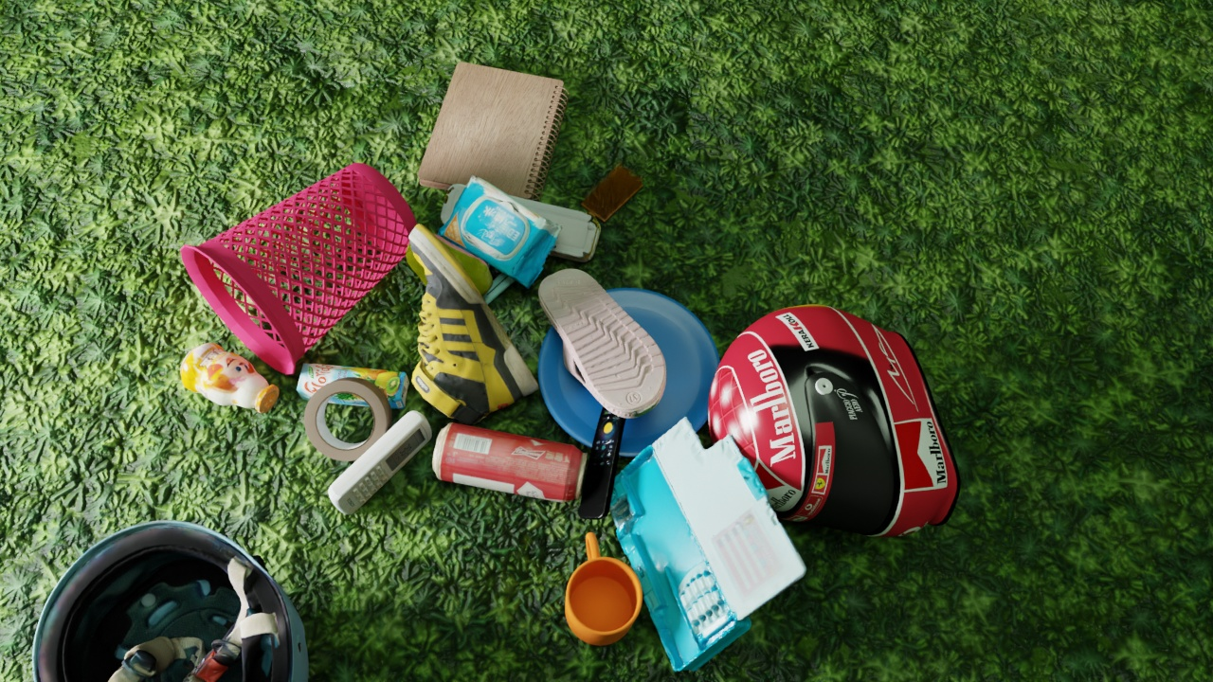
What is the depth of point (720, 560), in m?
0.89
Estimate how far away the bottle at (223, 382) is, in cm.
102.1
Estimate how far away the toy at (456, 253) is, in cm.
107.3
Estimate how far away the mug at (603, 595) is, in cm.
92.6
